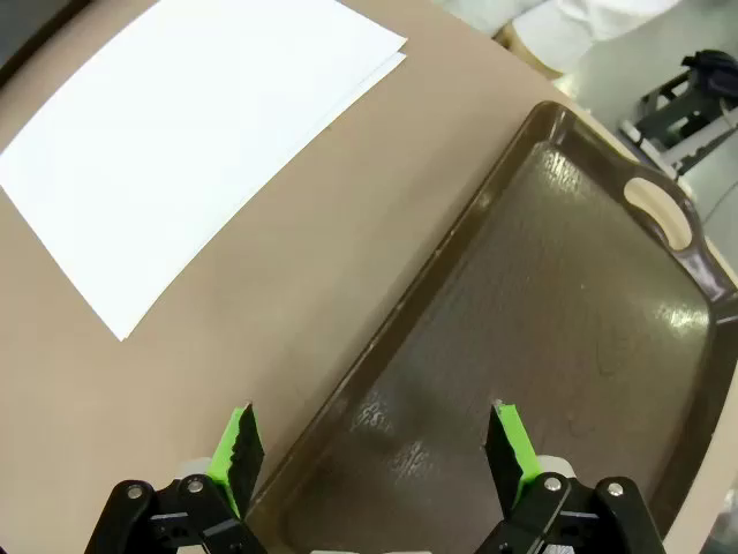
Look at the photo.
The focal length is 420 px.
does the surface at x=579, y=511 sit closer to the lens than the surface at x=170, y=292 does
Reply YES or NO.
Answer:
YES
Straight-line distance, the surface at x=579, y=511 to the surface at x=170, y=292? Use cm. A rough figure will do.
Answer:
24
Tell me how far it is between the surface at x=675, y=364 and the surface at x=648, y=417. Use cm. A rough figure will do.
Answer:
5
